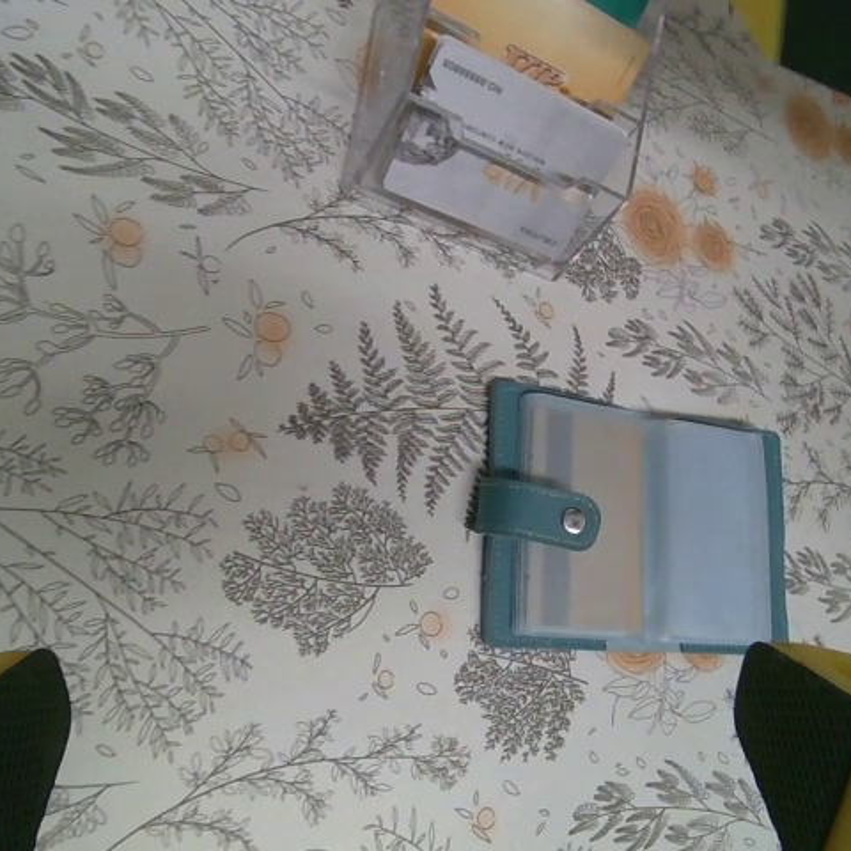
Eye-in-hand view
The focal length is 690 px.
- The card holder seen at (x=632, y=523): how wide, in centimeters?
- In reality, the card holder seen at (x=632, y=523) is 9.8 centimeters wide.
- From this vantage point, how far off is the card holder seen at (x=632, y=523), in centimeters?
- The card holder seen at (x=632, y=523) sits 28.7 centimeters from the camera.
